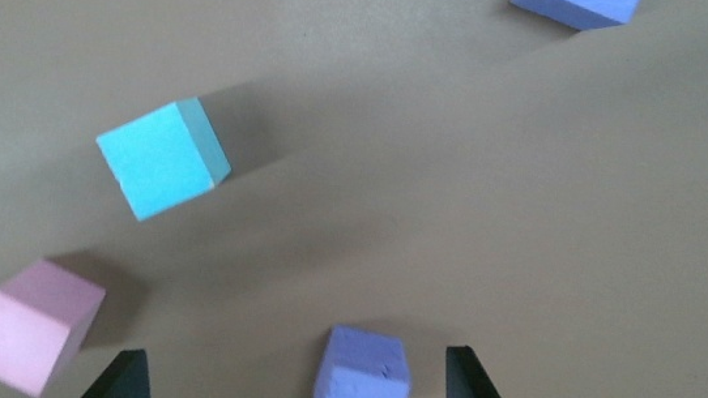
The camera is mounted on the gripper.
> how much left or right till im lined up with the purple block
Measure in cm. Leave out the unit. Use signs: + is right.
3
